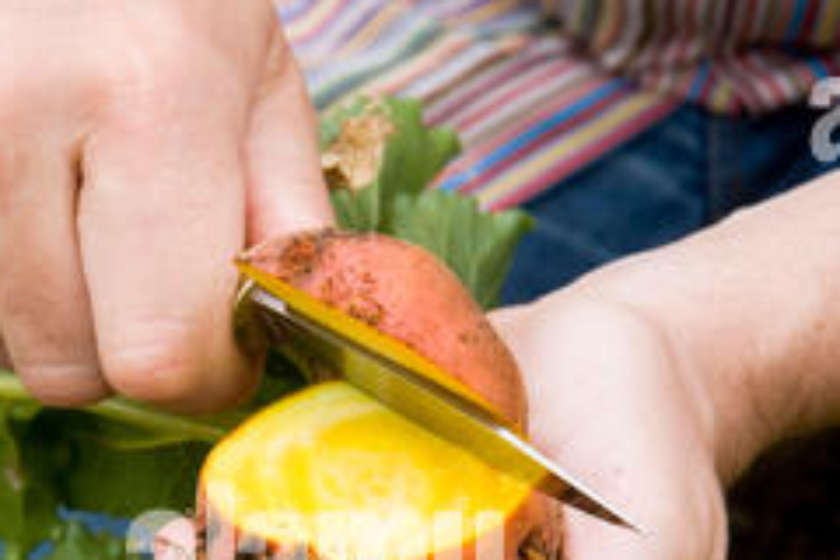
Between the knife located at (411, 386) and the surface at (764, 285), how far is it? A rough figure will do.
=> About 0.14 metres.
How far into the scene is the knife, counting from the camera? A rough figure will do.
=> About 0.40 metres.
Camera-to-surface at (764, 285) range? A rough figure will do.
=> About 0.50 metres.
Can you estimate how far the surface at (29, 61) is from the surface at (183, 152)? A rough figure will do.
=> About 0.03 metres.
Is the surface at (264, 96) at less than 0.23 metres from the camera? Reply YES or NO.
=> NO.
